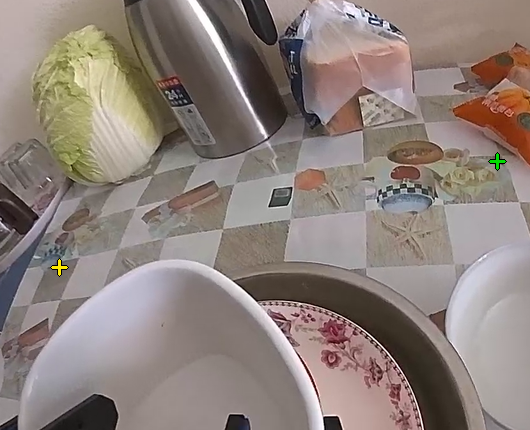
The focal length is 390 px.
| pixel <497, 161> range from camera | 12 inches |
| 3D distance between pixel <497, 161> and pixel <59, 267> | 20 inches |
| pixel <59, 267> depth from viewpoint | 18 inches |
